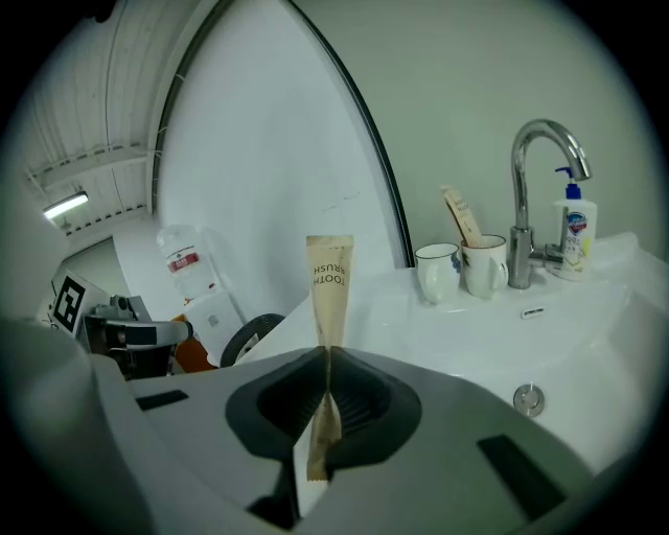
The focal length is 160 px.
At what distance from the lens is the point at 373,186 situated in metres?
0.31

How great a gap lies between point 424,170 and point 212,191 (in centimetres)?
90.1

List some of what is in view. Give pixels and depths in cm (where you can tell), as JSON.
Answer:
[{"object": "tan toothbrush packet", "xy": [328, 288], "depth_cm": 12.7}, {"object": "blue-pumped white soap bottle", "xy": [576, 225]}]

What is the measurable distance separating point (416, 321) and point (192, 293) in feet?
3.66

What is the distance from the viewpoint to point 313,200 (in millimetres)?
398

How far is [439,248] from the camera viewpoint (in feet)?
0.88

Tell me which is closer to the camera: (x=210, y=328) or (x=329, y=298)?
(x=329, y=298)

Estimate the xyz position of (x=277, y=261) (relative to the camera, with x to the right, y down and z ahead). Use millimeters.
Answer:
(-205, -22, 565)

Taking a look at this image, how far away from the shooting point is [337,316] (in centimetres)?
11.8

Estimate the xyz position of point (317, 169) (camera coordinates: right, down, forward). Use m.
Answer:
(-0.040, -0.247, 0.359)

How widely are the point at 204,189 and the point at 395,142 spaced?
0.94m

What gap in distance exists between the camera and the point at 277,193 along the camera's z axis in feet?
1.47

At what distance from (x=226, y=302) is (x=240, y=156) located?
32.16 inches

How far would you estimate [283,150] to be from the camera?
1.241 ft

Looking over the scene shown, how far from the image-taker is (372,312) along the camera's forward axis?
320 mm

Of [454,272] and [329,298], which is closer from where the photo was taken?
[329,298]

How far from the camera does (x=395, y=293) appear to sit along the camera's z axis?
32.7 cm

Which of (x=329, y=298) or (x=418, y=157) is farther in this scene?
(x=418, y=157)
